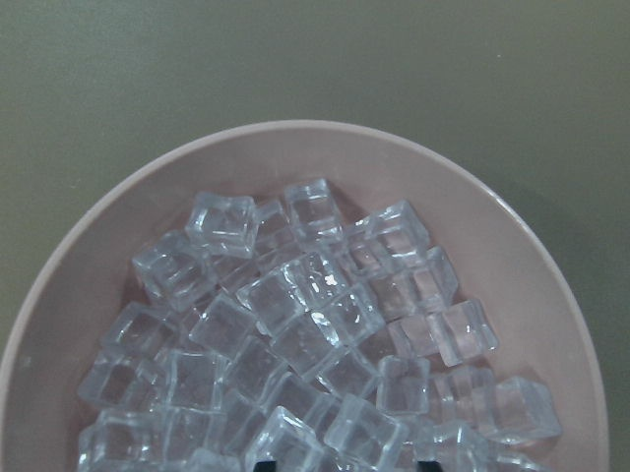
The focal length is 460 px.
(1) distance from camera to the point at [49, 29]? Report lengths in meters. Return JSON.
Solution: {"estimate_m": 0.269}
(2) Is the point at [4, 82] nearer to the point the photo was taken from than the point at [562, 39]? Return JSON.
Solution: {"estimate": true}
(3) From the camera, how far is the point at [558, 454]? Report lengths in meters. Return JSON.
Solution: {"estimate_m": 0.182}
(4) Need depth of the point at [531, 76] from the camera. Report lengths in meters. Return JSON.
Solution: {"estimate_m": 0.329}
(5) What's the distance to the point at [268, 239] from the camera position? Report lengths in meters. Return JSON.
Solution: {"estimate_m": 0.202}
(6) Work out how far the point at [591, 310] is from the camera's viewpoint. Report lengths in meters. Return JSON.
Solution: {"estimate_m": 0.284}
